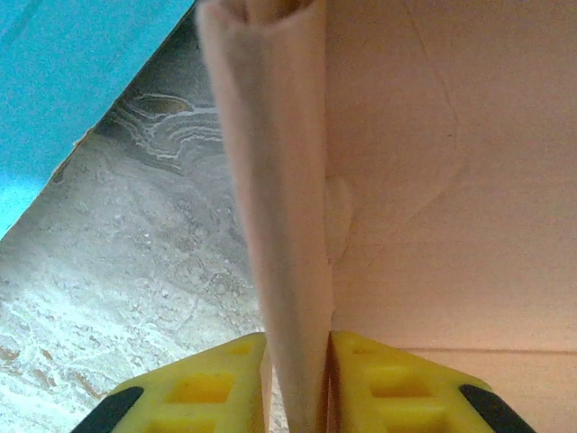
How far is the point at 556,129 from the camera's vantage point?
9.3 centimetres

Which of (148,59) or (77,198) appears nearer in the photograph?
(148,59)

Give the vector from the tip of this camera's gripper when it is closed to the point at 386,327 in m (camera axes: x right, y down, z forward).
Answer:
(0.028, -0.001, 0.018)

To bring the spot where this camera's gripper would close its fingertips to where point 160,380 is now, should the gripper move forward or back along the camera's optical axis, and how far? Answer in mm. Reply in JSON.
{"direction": "back", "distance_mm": 27}

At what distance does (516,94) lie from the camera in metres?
0.092

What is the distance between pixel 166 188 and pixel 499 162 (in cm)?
9.6

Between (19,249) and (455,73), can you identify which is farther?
(19,249)

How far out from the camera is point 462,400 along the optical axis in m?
0.058

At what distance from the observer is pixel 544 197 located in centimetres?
9.7

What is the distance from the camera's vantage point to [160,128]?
104 millimetres

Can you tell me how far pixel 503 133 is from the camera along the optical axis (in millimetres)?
94

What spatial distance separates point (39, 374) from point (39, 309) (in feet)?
0.084

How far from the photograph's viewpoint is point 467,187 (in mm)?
99

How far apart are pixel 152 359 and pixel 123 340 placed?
12 mm

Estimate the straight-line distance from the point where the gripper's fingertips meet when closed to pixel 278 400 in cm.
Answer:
3.7

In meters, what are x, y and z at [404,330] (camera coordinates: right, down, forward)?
(0.035, 0.036, 0.110)

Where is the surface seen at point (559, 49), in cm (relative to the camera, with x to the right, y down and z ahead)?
(6.8, -4.3, 8.9)

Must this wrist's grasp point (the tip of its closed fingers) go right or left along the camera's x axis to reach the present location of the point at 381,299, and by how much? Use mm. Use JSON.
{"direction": "right", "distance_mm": 26}

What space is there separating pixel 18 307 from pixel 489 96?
16.2 cm

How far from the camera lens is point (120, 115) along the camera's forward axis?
4.10 inches

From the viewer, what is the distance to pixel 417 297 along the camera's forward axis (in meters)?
0.107

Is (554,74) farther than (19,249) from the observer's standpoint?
No

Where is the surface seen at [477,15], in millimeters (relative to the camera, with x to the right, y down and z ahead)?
(47, -51, 89)

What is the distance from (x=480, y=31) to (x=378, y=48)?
0.026 metres

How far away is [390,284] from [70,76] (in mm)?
102
